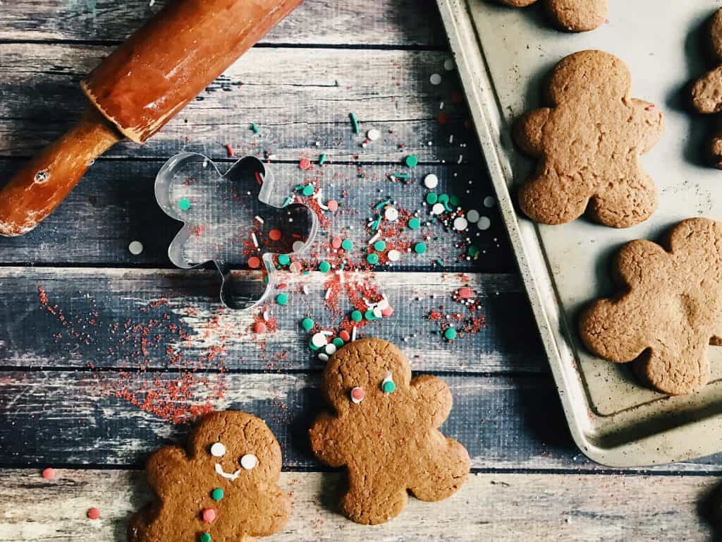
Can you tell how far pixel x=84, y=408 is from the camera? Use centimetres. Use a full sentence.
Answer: The z-distance from the camera to pixel x=84, y=408 is 50.9 cm.
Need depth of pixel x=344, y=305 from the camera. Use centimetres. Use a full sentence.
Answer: From where the picture was taken, pixel x=344, y=305 is about 50.8 cm away.
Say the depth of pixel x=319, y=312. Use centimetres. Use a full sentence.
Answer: Along the camera's viewing axis, pixel x=319, y=312 is 50.8 cm out.
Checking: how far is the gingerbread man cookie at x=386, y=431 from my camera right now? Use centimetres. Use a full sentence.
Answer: From the viewpoint of this photo, the gingerbread man cookie at x=386, y=431 is 49.2 cm away.
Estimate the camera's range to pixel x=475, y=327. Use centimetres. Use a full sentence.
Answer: The camera is separated from pixel x=475, y=327 by 50.8 cm.
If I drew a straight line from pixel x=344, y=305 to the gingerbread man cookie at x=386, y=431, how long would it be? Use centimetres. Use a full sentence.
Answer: The 3D distance between pixel x=344, y=305 and the gingerbread man cookie at x=386, y=431 comes to 7.1 cm.
